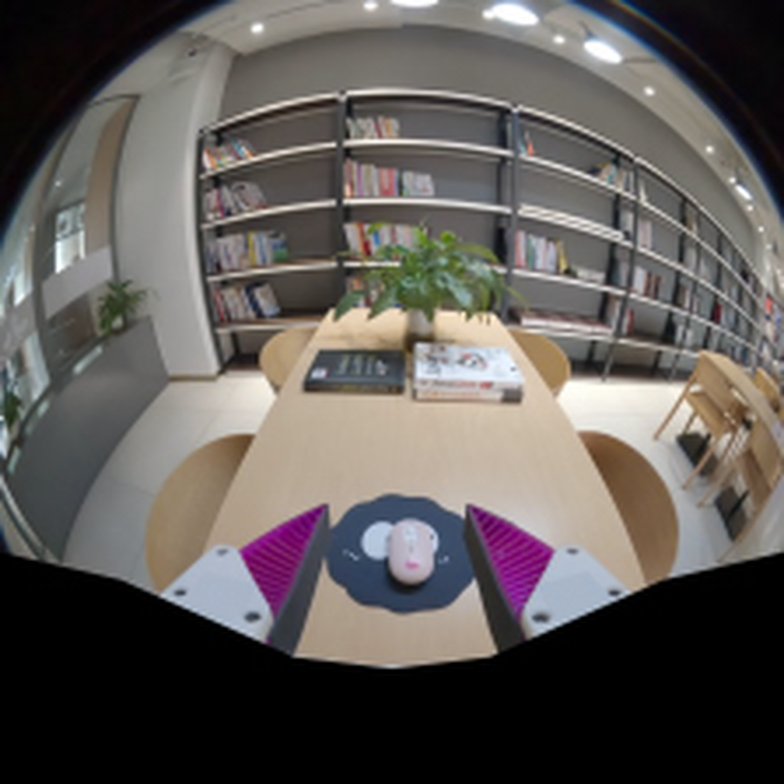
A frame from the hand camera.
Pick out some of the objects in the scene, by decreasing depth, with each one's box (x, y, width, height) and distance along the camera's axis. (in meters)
wooden chair: [259, 329, 56, 63]; 1.064 m
wooden chair: [511, 329, 59, 67]; 1.029 m
black book: [304, 350, 102, 46]; 0.769 m
white book: [413, 343, 112, 45]; 0.756 m
green potted plant: [332, 228, 190, 118]; 0.700 m
small wooden table: [206, 312, 438, 353]; 0.545 m
wooden chair: [147, 434, 105, 158]; 0.504 m
black mouse pad: [329, 494, 143, 118]; 0.385 m
pink computer mouse: [388, 518, 46, 66]; 0.377 m

